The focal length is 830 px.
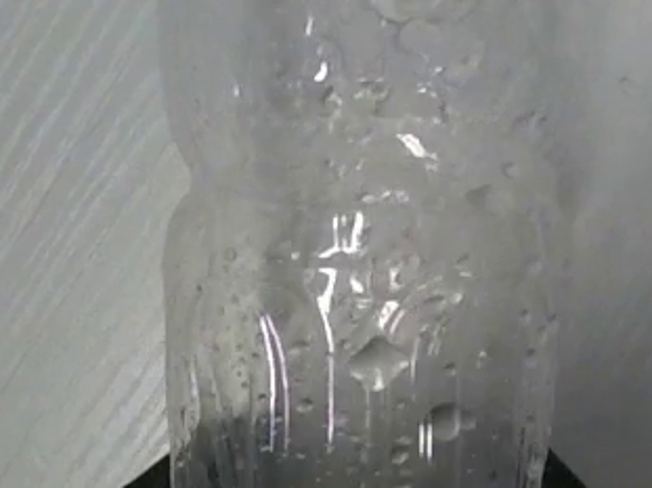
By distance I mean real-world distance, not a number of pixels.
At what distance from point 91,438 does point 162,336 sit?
0.024 meters

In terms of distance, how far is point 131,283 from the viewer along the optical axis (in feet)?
0.517

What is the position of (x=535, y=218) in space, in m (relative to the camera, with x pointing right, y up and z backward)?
(0.036, 0.004, -0.141)

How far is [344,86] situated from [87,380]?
0.074 meters

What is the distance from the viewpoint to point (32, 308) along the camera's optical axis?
6.28 inches

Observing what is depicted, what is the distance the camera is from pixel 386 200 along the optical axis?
0.385ft

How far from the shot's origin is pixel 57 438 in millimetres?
156

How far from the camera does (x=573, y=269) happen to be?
0.479 feet

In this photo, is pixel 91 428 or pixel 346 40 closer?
pixel 346 40

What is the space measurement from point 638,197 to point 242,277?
0.076 metres

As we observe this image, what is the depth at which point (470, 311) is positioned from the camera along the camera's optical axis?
11.3cm

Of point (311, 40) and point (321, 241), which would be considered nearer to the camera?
point (321, 241)

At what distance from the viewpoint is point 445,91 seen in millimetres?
131

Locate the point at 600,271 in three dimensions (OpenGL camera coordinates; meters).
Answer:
(0.050, -0.005, -0.146)

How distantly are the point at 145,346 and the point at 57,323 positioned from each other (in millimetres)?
17

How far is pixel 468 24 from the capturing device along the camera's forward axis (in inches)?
5.38

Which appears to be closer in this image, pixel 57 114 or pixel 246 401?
pixel 246 401
